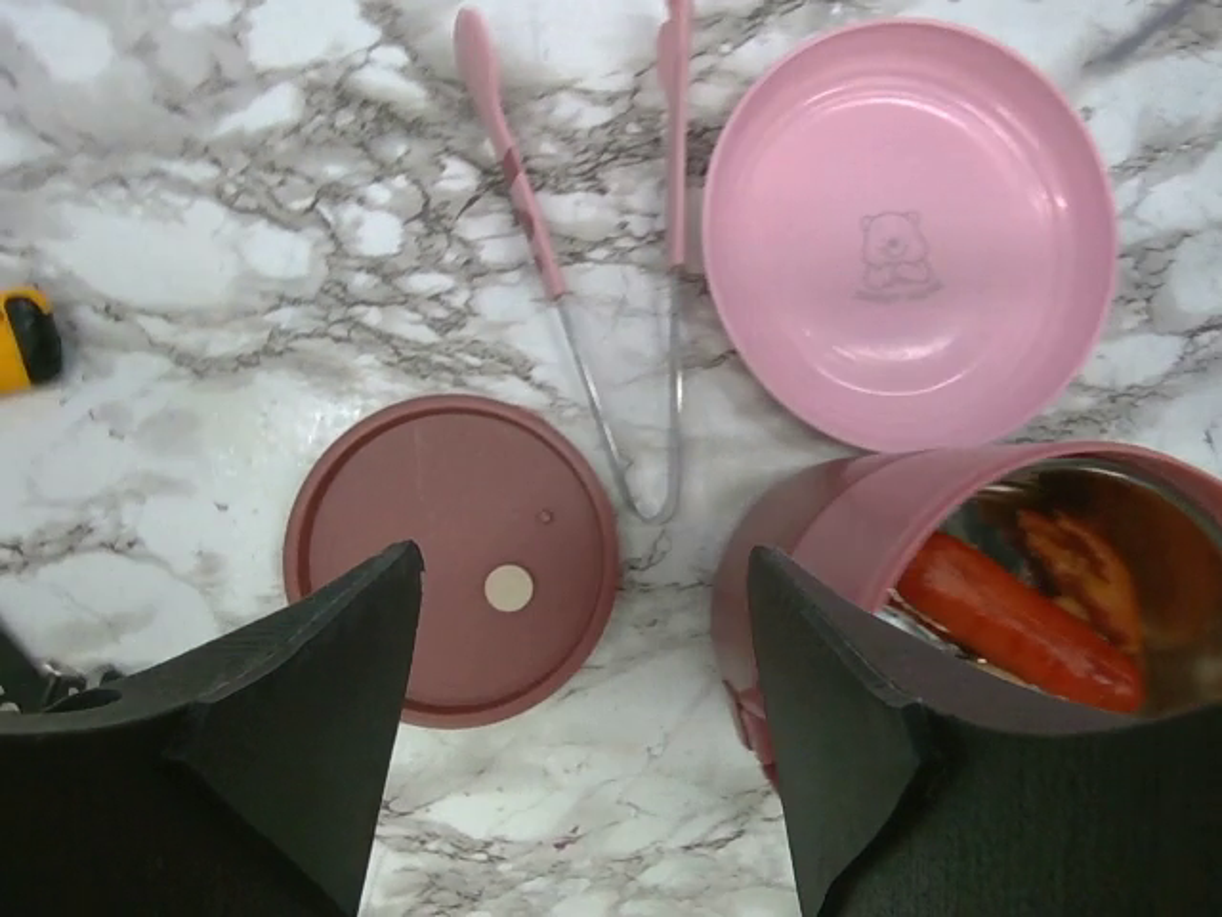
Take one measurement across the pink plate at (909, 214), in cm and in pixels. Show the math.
Physical size ≈ 19.7 cm
Edge pixels: (703, 234), (1116, 234)
Apparent size = 1116 − 703 = 413 px
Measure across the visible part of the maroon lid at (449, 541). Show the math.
Physical size ≈ 14.3 cm
Edge pixels: (347, 432), (571, 671)
Apparent size = √((571 − 347)² + (671 − 432)²) = 328 px
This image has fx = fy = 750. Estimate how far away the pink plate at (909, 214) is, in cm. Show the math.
Distance from the camera = focal length × physical size ÷ apparent size = 750 × 19.7 ÷ 413 = 35.8 cm
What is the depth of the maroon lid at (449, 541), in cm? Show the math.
Distance from the camera = focal length × physical size ÷ apparent size = 750 × 14.3 ÷ 328 = 32.7 cm
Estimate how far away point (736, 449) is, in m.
0.36
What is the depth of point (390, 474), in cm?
33.3
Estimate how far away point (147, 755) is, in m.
0.06
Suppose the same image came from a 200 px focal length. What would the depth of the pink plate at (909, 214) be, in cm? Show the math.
Distance from the camera = focal length × physical size ÷ apparent size = 200 × 19.7 ÷ 413 = 9.5 cm
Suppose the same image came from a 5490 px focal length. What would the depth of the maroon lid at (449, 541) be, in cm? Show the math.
Distance from the camera = focal length × physical size ÷ apparent size = 5490 × 14.3 ÷ 328 = 239.4 cm
